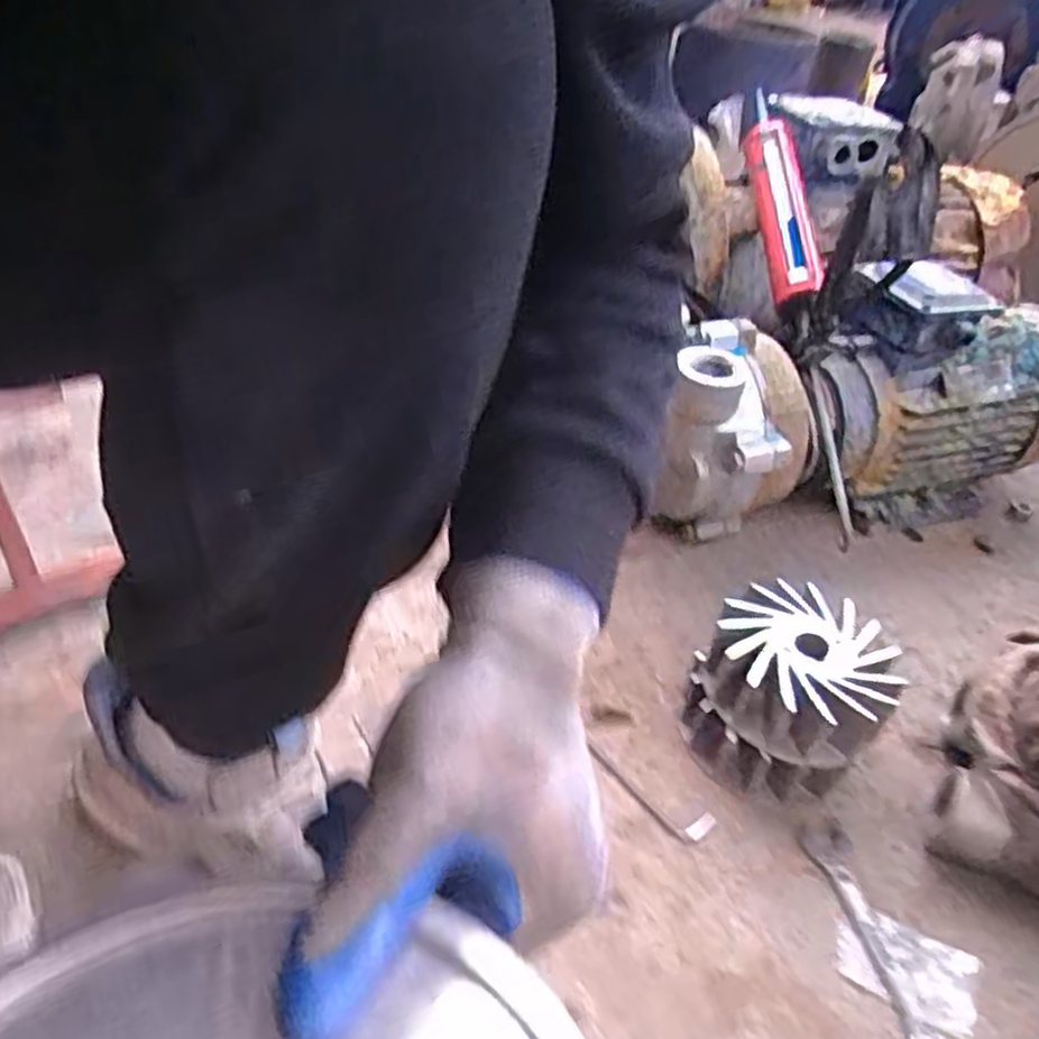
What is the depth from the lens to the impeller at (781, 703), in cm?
64.4
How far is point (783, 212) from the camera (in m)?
0.87
